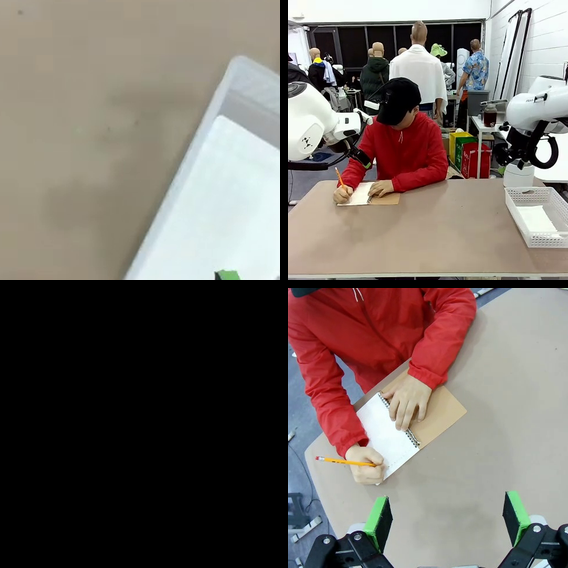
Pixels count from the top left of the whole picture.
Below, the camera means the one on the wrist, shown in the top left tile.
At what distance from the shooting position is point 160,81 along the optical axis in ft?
1.196

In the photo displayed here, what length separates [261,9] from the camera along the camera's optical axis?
36.7cm

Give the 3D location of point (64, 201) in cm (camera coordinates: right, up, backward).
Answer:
(-7.0, -5.7, -36.3)

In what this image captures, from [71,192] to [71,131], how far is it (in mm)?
56

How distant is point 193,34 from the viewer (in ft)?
1.198

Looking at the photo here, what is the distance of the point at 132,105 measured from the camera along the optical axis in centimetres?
36.4

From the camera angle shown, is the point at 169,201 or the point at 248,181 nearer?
the point at 169,201

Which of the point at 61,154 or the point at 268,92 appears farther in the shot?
the point at 61,154

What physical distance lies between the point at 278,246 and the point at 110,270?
0.167m

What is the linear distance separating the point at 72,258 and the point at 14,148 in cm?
11.8

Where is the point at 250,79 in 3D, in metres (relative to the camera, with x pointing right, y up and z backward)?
(0.090, 0.049, -0.313)

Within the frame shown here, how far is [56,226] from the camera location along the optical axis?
0.363m

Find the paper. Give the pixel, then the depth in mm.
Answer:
(237, 227), 370 mm

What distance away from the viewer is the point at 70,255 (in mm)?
364

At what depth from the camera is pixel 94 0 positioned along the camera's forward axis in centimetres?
36.0

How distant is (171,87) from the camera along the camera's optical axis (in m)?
0.365

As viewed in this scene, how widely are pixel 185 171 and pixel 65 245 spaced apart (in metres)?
0.144

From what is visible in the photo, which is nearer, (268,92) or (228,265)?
(268,92)
